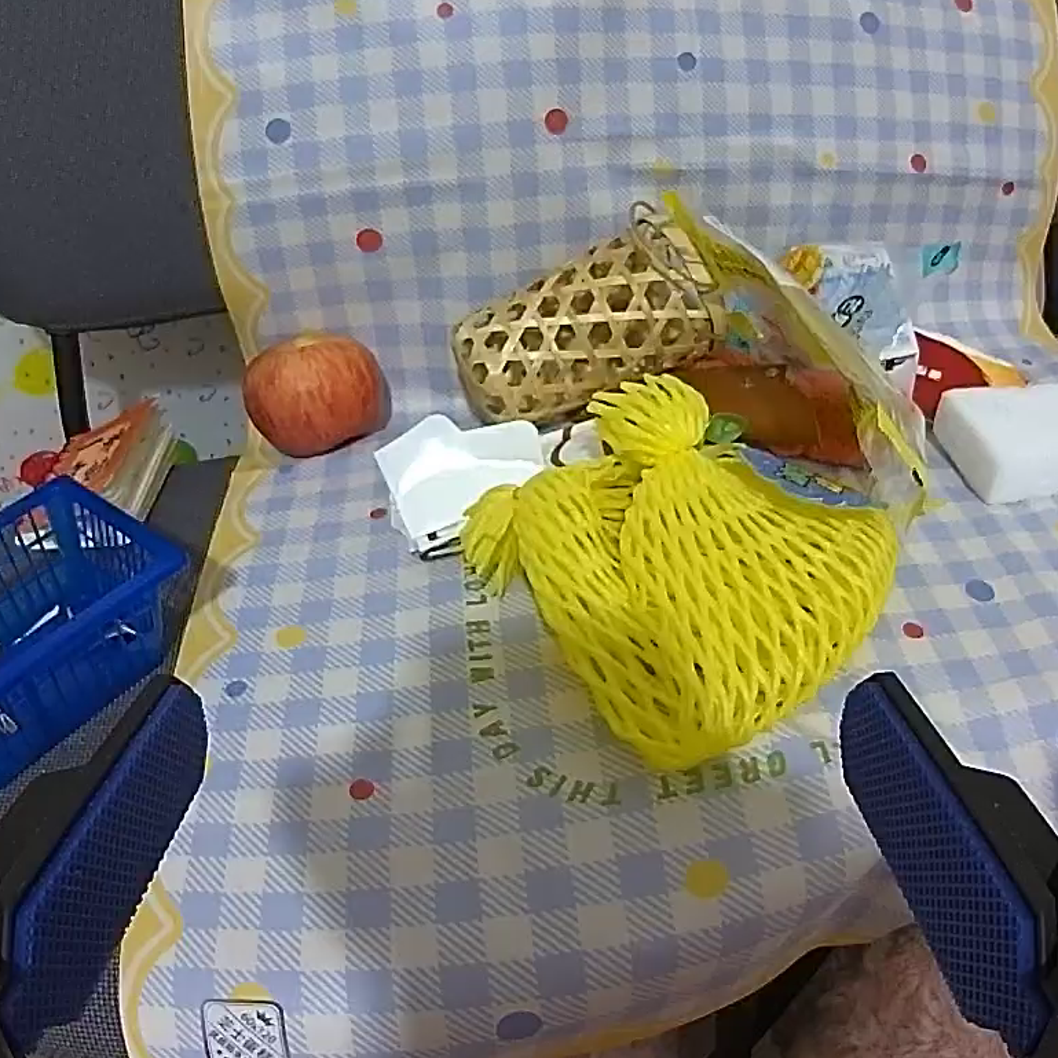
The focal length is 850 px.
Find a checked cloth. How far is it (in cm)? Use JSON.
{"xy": [374, 813], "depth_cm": 28.2}
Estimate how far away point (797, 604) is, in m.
0.284
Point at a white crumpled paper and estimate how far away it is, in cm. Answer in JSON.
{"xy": [457, 469], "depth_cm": 39.3}
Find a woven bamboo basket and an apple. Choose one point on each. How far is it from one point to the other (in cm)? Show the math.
Woven bamboo basket: pixel (581, 346), depth ≈ 43.7 cm
Apple: pixel (312, 394), depth ≈ 46.4 cm
Gap in the image plane ≈ 14.9 cm
Depth gap = 46.4 - 43.7 = 2.7 cm
Straight-line distance = √(gap in the image plane² + depth gap²) = √(14.9² + 2.7²) = 15.1 cm
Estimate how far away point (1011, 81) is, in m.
0.476
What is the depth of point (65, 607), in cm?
37.8
